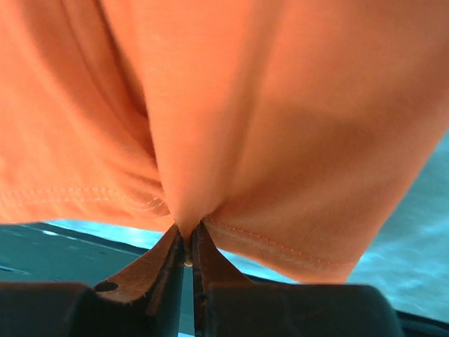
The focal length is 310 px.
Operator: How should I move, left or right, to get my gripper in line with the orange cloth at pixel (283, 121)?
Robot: I'd say right.
